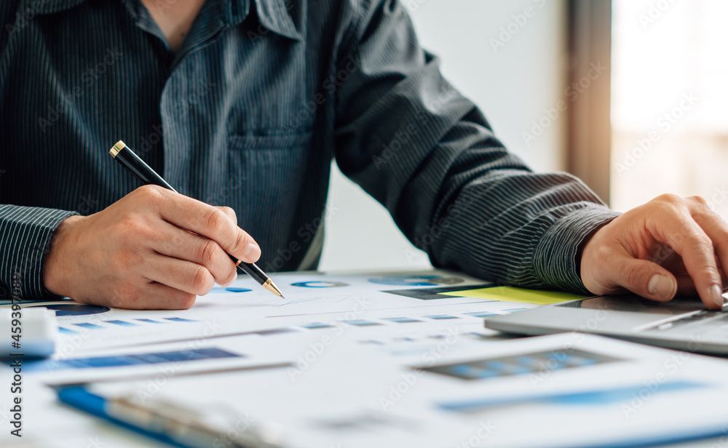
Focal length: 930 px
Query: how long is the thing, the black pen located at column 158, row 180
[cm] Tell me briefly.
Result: About 12.7 cm, I think.
